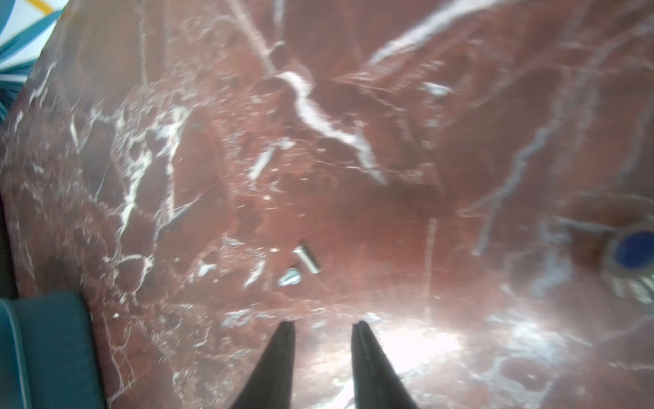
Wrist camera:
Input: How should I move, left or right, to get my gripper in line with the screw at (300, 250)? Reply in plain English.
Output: Relative to the end effector, the screw at (300, 250) falls on the left.
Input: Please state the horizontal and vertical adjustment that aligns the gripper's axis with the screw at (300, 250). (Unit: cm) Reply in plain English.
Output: In gripper coordinates, pointing the fingers straight at the screw at (300, 250) calls for a shift of 1.7 cm to the left and 2.1 cm down.
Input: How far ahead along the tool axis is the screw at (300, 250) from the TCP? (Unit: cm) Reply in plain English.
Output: Only counting the approach direction, the screw at (300, 250) is forward of the fingertip plane by 7.7 cm.
